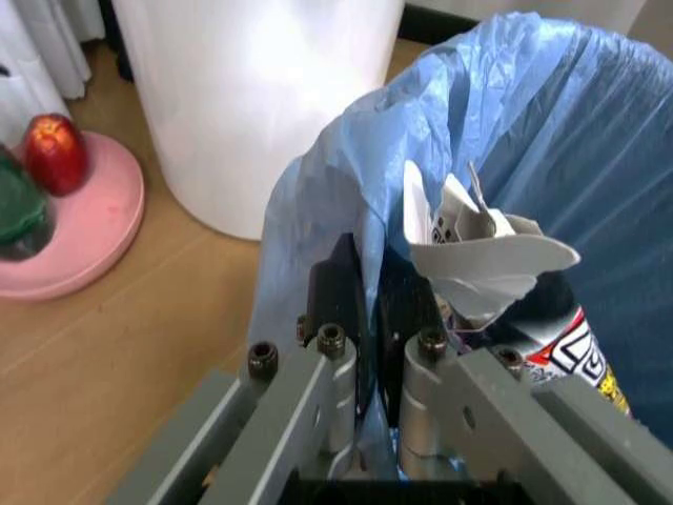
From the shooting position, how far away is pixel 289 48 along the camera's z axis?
0.289 metres

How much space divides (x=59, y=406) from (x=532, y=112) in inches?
17.84

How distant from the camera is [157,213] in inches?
18.36

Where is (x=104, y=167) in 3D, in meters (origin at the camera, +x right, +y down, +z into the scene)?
(-0.313, -0.089, 0.461)

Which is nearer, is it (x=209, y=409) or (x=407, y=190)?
(x=209, y=409)

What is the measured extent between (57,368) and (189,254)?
0.541ft

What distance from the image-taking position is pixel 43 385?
35.1 cm

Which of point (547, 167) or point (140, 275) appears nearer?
point (547, 167)

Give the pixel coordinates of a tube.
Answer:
[568,352]

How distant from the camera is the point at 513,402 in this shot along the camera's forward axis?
2.61 inches

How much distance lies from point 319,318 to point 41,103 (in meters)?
0.535

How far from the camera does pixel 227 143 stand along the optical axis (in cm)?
34.7

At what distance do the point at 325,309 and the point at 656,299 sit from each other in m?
0.213

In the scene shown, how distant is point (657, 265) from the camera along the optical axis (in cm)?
18.9

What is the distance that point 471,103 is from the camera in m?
0.140

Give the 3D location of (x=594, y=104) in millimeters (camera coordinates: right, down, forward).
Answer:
(128, -55, 165)

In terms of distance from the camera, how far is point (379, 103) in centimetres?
12.5
